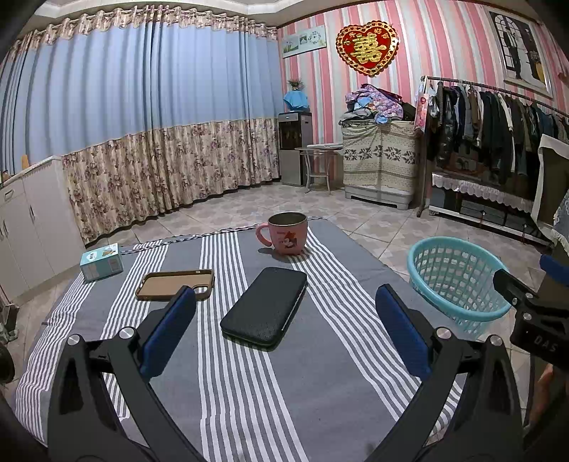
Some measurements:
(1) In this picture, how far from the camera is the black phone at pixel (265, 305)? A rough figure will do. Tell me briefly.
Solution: About 29 centimetres.
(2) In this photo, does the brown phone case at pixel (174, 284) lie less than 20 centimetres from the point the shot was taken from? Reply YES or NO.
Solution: NO
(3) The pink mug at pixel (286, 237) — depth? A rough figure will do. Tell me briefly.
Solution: Estimated at 41 centimetres.
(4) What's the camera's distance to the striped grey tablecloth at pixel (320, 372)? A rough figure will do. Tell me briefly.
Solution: 20 centimetres or so.
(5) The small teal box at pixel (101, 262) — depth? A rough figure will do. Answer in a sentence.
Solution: The depth is 35 centimetres.
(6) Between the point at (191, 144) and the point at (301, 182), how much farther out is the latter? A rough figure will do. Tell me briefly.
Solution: 68 centimetres.
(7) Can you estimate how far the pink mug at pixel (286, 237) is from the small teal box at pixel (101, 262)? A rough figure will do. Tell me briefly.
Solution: About 41 centimetres apart.
